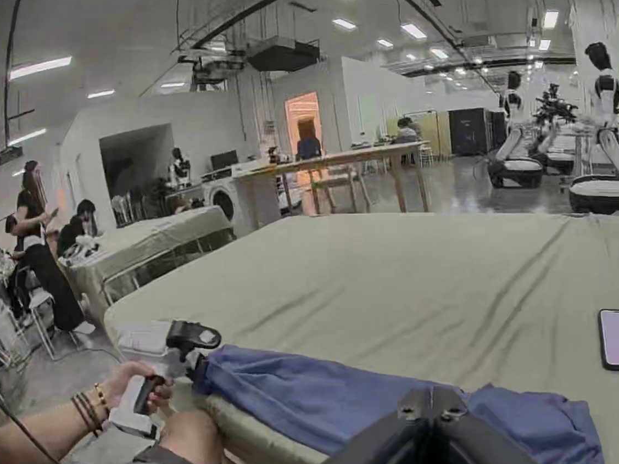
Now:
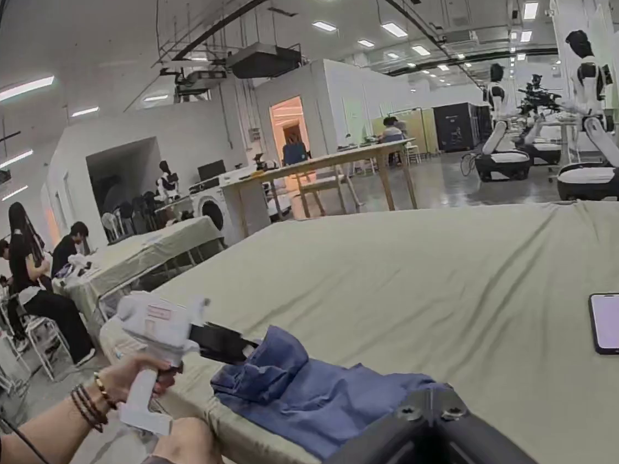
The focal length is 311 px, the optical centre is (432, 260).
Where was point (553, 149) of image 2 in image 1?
[566, 159]
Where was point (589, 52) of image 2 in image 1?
[608, 65]
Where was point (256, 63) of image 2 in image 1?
[274, 57]
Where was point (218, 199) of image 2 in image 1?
[229, 189]
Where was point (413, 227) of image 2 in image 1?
[425, 230]
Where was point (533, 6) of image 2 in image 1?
[553, 15]
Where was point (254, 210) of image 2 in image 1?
[264, 202]
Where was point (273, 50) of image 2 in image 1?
[291, 44]
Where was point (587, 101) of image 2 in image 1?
[603, 114]
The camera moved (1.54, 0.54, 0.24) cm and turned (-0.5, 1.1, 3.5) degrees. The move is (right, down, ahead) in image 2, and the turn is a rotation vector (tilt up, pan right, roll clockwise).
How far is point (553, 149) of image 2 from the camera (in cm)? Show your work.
Same point in image 1: (566, 159)
Lens distortion: too large to triangulate
Estimated depth ≈ 449.3 cm
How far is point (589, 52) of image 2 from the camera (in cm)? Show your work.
Same point in image 1: (608, 65)
Lens distortion: too large to triangulate
Estimated depth ≈ 199.1 cm
